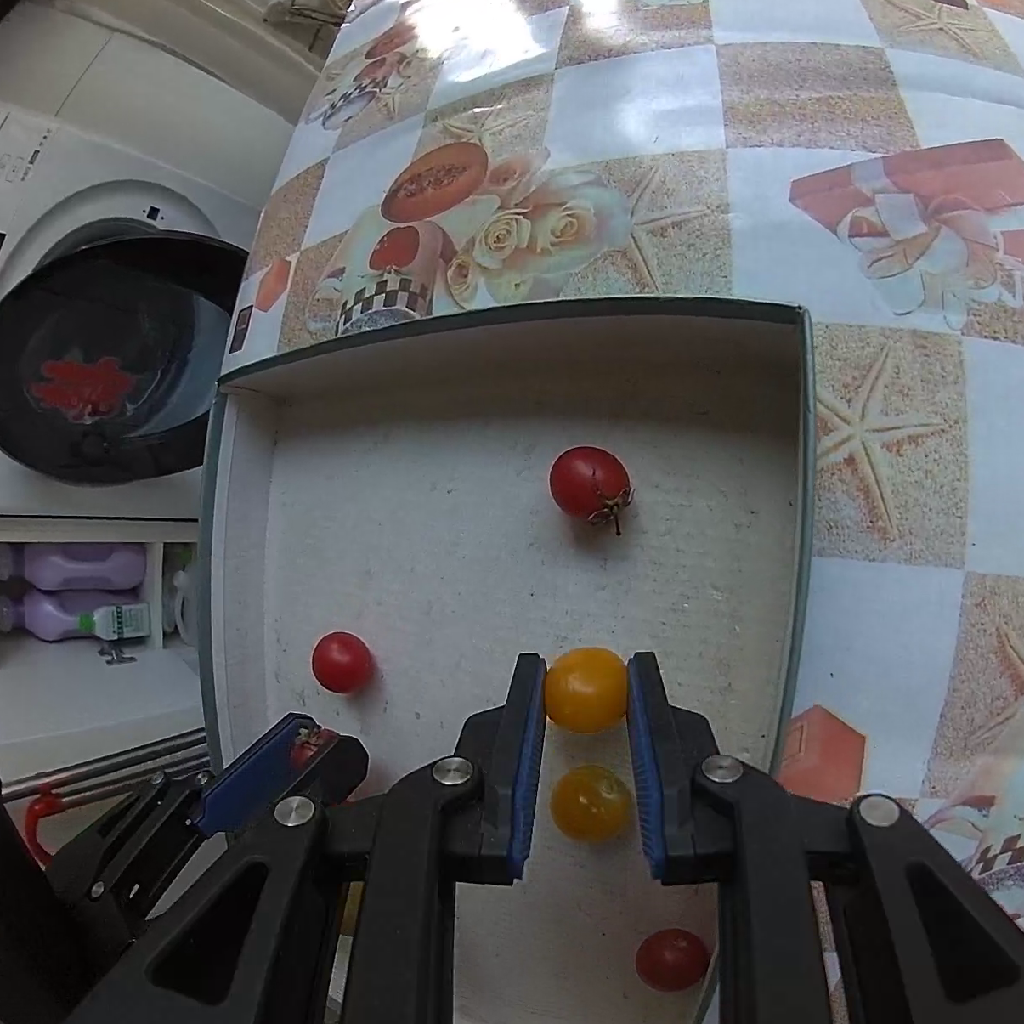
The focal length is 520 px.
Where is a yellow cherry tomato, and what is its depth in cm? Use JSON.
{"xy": [585, 688], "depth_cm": 11.5}
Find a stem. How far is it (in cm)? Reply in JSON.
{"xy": [613, 512], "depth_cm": 12.6}
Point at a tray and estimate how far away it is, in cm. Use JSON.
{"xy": [800, 504], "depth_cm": 9.4}
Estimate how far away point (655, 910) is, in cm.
13.2
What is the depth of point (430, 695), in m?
0.160
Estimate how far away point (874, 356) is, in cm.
11.6
